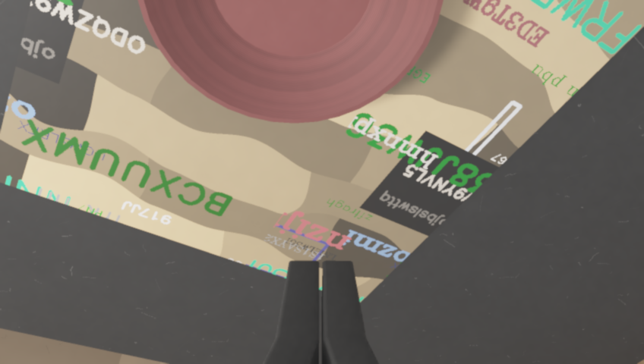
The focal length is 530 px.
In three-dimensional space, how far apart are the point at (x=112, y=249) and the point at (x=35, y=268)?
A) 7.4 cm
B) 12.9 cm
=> A) 7.4 cm
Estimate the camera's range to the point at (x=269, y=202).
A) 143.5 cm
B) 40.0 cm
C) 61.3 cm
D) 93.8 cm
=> B) 40.0 cm
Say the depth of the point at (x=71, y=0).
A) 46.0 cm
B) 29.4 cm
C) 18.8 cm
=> B) 29.4 cm
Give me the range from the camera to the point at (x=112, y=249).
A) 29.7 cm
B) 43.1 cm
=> B) 43.1 cm
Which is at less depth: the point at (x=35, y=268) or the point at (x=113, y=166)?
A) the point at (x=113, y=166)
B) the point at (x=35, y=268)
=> A) the point at (x=113, y=166)
